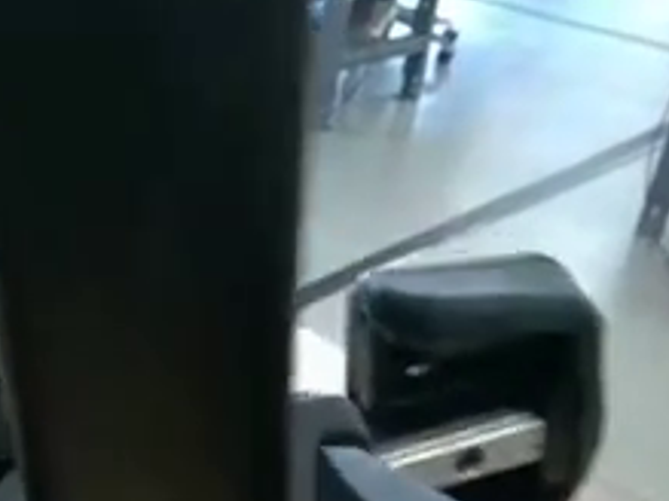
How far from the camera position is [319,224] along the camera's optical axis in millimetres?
3015

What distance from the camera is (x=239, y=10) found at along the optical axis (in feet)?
0.19

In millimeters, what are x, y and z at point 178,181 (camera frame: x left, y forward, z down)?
(10, 62, -4)

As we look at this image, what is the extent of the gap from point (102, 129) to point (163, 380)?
19 mm

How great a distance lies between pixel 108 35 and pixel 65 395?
2.6 cm

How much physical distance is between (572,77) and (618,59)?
1.307 feet

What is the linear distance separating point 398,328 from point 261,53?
11.8 centimetres

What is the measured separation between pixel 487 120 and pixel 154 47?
4053 millimetres

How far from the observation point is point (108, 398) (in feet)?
0.22

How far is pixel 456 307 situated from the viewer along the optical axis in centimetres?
17.3

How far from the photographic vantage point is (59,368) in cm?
6.6

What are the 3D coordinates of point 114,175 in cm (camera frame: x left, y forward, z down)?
(1.4, 6.1, -0.5)

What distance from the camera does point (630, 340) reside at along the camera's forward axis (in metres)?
2.66

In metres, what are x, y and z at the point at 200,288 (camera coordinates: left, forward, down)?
(0.009, 0.065, 0.002)

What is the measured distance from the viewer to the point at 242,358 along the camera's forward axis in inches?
2.69

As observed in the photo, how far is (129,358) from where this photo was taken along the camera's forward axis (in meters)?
0.07

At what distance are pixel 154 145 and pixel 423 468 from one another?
12.8 cm

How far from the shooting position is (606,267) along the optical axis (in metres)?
3.03
